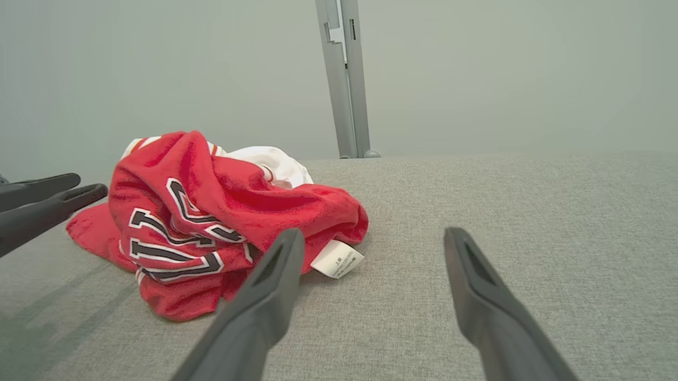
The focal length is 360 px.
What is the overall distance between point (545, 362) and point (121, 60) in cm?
92.3

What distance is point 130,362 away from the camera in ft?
0.725

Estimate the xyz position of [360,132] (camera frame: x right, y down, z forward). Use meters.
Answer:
(0.047, -0.124, 0.774)

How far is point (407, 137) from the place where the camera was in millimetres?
762

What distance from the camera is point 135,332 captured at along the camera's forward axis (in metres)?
0.241

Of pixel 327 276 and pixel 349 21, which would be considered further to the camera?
pixel 349 21

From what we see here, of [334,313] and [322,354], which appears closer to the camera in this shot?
[322,354]

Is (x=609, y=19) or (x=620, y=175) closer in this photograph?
(x=620, y=175)

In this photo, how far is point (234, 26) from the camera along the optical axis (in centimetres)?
70.5

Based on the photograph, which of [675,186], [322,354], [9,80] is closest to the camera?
[322,354]

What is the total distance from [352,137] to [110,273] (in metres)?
0.557

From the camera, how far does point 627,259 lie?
0.240 m

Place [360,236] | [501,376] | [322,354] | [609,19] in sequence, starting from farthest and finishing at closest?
[609,19]
[360,236]
[322,354]
[501,376]

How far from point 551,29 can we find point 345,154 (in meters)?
0.453

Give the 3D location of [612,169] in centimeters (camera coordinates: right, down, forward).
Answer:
(29.7, -2.3, 36.6)

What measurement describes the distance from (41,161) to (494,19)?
1123 millimetres

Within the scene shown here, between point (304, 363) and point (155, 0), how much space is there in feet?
2.487

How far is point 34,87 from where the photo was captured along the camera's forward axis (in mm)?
847

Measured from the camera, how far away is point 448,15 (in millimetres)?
634

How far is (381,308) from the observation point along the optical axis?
229 millimetres

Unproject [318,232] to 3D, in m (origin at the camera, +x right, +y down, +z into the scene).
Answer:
(-0.014, 0.030, 0.250)

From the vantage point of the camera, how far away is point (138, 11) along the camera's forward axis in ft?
2.371

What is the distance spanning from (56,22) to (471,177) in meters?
0.887
